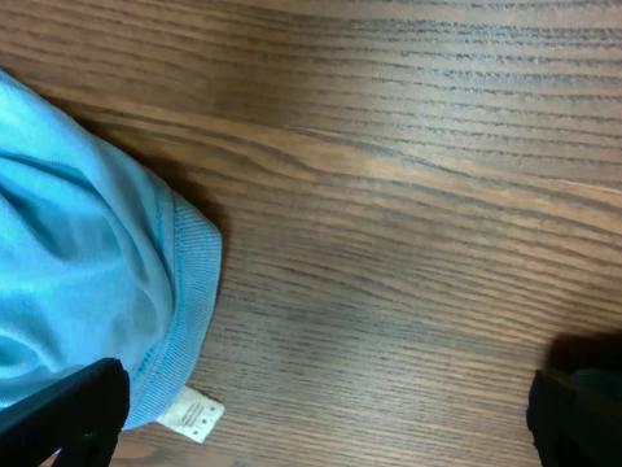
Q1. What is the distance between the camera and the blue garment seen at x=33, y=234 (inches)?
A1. About 6.4 inches from the camera.

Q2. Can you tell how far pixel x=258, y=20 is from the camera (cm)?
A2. Depth: 15.3 centimeters.

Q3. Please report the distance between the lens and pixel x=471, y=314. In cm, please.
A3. 18.1 centimeters or so.

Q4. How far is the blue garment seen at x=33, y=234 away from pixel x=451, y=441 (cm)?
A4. About 20.4 centimeters.

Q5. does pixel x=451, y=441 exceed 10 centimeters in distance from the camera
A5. yes

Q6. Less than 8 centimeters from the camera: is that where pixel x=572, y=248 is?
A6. no

